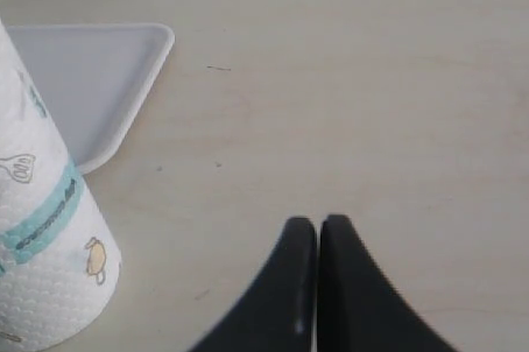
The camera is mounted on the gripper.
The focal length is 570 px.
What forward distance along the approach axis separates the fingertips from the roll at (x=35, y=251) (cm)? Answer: 11.6 cm
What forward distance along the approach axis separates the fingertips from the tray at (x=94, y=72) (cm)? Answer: 35.4 cm
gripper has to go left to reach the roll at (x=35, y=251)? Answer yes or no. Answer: Yes
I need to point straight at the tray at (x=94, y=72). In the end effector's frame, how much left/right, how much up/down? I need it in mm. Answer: 182 mm to the left / 70 mm down
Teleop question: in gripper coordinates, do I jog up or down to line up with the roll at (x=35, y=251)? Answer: Down
